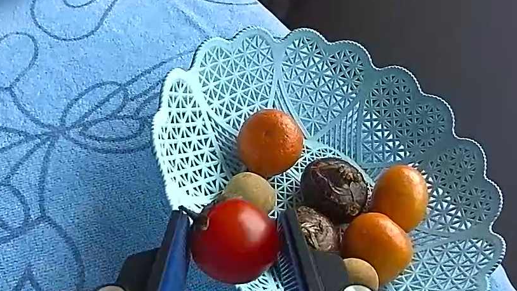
Question: Someone sees this photo reflected in a mirror. Which half, right or left, should they look at to find the part of the light-blue lattice fruit basket at (369, 116)?
A) left
B) right
Answer: A

Question: Would the left arm have the shorter reach to the light-blue lattice fruit basket at (369, 116), if arms stood at the photo's left and right edges?
A) yes
B) no
Answer: B

Question: Moving at the same steady speed straight from the camera, which could the gripper reach first, the red tomato at (235, 242) or the orange at (270, 142)?
A) the red tomato
B) the orange
Answer: A

Question: Would a camera move just long enough to touch the orange at (270, 142) be too short to touch the red tomato at (235, 242)?
A) no
B) yes
Answer: A

